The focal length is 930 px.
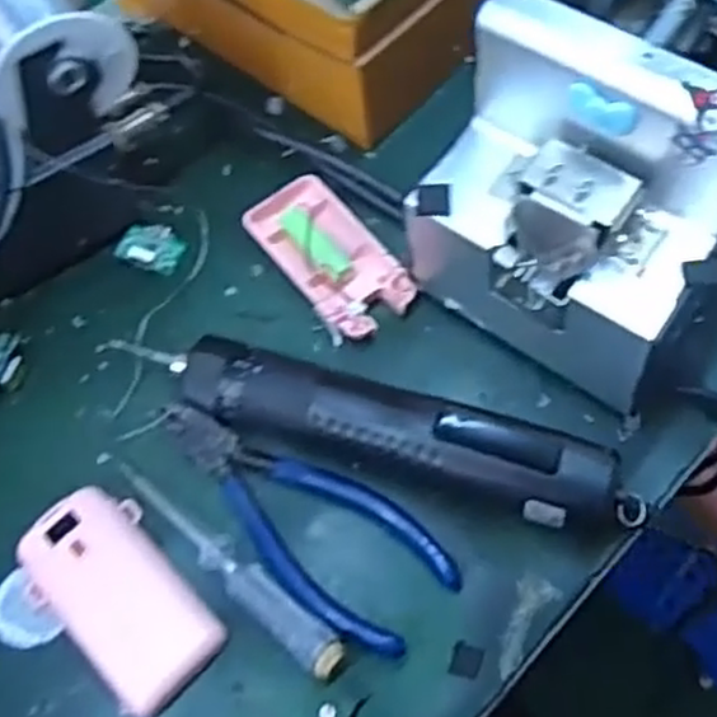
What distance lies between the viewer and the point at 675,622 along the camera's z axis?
1029 millimetres

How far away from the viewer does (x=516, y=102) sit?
0.399 metres

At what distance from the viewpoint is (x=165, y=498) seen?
43.4cm

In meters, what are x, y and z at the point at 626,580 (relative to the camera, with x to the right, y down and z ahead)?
(0.295, 0.235, 1.047)

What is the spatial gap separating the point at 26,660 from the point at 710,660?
32.57 inches

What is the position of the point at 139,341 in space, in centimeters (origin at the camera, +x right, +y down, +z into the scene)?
(-10.3, -1.1, 45.4)

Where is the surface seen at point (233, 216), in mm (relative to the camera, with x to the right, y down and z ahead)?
(-66, -77, 492)

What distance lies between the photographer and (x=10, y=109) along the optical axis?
40.5cm

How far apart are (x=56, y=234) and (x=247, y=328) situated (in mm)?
107

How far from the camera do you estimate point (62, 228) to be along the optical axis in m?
0.475

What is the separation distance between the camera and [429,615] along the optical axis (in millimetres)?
409

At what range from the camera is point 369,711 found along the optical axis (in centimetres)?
39.4

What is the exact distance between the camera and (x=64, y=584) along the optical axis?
0.416 metres

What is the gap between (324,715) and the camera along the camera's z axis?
1.282ft

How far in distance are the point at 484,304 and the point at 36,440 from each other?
0.218 m

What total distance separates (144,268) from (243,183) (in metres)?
0.071
